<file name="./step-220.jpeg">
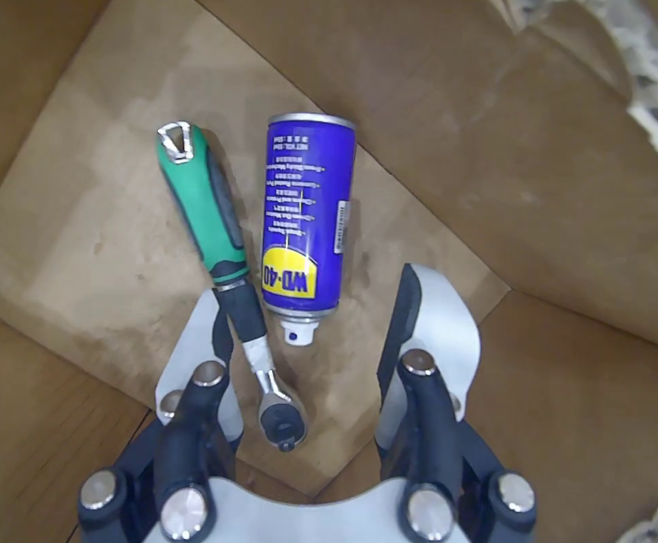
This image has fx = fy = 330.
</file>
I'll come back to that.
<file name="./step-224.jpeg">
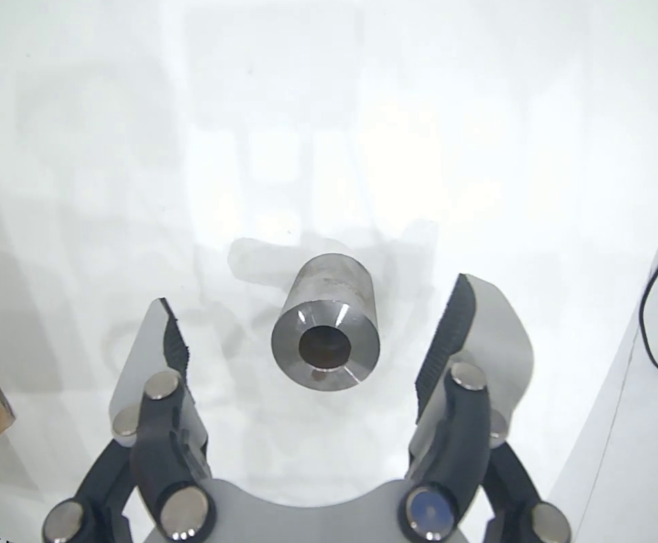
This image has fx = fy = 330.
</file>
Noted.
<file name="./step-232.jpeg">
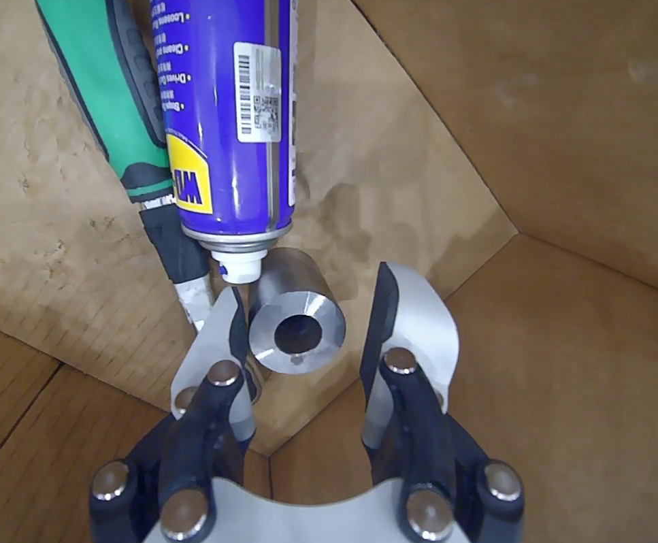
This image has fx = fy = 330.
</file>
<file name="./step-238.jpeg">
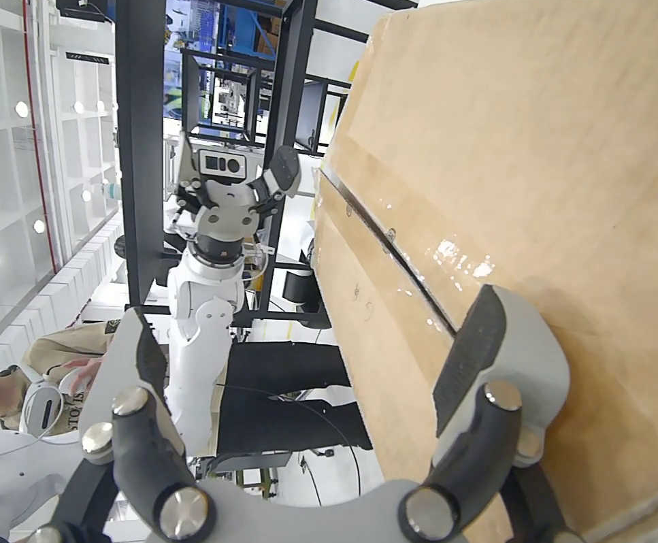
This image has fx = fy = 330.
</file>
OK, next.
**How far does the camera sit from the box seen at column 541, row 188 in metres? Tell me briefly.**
Depth: 0.097 meters.

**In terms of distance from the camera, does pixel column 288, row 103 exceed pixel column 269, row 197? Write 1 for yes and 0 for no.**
1

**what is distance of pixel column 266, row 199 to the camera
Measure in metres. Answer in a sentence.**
It's 0.380 meters away.

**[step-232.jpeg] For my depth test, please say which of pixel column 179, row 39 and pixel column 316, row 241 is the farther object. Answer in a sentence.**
My answer is pixel column 316, row 241.

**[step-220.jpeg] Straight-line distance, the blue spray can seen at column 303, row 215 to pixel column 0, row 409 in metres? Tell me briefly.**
Estimated: 0.182 meters.

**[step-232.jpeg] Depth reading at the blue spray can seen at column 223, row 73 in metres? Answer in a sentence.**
I'd say 0.091 meters.

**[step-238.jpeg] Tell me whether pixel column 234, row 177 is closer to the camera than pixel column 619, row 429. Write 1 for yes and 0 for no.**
0

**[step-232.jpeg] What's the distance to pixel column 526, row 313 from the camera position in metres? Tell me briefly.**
Somewhere near 0.160 meters.

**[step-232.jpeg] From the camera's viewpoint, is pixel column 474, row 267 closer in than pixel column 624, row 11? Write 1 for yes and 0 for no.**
0

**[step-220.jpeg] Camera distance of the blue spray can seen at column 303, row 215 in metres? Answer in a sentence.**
The camera is 0.151 meters from the blue spray can seen at column 303, row 215.

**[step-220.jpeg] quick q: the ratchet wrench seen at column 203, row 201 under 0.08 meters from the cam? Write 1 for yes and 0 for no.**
0

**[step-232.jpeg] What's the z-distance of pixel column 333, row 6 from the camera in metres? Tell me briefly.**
Close to 0.125 meters.

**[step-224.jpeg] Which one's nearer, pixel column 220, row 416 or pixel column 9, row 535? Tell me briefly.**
Should be pixel column 220, row 416.

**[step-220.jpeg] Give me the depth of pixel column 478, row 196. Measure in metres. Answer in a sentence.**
The camera is 0.140 meters from pixel column 478, row 196.

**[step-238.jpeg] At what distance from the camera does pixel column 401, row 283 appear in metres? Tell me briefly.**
0.164 meters or so.

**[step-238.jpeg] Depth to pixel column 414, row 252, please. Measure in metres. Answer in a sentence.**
I'd say 0.153 meters.

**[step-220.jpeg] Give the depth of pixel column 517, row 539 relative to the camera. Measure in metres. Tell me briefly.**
About 0.065 meters.

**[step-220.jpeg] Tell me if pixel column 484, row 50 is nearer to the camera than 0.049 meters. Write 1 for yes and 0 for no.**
0

